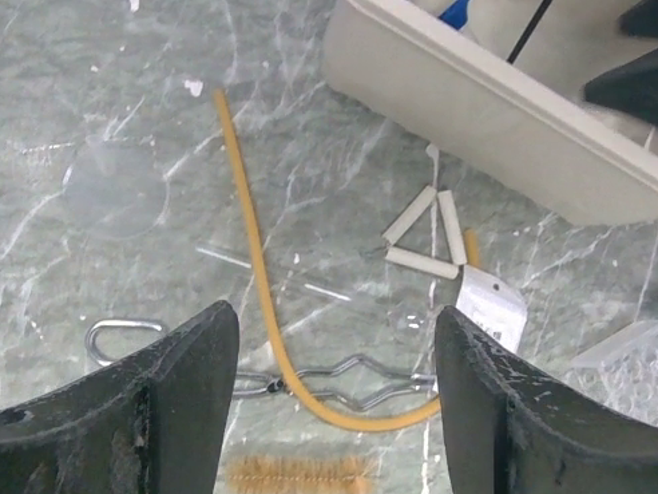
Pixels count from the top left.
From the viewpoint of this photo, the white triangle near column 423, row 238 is 0.42 metres away.
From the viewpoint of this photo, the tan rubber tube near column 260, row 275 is 0.38 metres away.
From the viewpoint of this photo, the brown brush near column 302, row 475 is 0.36 metres away.
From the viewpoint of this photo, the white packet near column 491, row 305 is 0.41 metres away.
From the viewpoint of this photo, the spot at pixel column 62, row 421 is 0.07 metres away.
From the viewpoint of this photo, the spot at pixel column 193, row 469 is 0.11 metres away.
